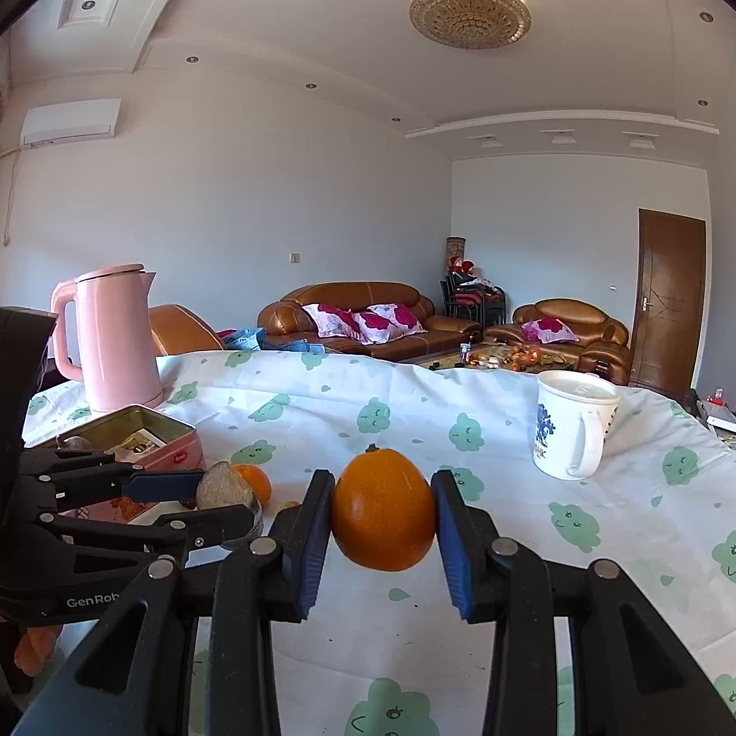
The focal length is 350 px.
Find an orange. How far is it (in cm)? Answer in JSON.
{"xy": [383, 507], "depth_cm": 9.7}
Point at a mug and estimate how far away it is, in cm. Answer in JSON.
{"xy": [575, 407], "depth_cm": 28.9}
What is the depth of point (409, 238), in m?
3.89
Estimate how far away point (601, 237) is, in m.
3.16
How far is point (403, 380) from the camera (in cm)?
47.5
